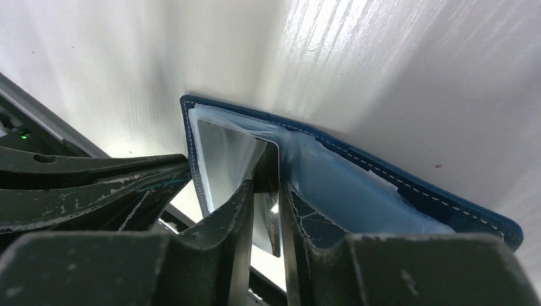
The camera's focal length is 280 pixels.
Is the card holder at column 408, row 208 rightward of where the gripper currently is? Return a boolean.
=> True
